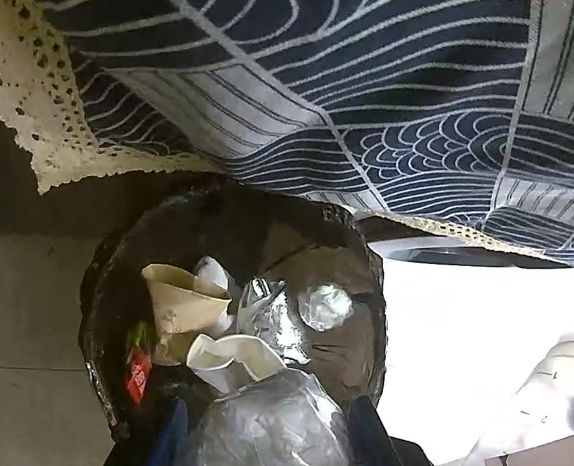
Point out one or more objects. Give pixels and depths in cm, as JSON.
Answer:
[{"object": "black-lined round bin", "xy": [108, 290], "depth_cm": 24.7}, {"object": "navy wave-patterned tablecloth", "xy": [334, 38], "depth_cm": 8.5}]

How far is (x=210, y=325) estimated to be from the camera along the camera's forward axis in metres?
0.33

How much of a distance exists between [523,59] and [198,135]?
118 mm

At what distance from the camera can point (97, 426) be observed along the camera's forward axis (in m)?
0.67

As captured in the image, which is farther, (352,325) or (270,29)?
(352,325)

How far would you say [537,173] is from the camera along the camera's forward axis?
0.17 m

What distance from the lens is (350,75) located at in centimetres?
10.9

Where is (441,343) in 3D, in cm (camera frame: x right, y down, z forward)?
(39.9, 27.0, 94.2)

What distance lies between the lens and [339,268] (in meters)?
0.34

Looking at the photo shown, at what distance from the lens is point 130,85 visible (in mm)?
112

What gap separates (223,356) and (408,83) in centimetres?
27.2

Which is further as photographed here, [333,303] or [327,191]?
[333,303]

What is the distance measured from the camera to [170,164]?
24.2 cm

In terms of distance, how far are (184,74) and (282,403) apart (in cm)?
8.6

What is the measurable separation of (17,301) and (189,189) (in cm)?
60.3

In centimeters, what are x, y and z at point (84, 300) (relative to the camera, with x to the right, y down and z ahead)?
(-13.1, 4.0, 23.3)

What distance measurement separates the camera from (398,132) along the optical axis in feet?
0.51

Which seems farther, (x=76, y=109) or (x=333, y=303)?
(x=333, y=303)
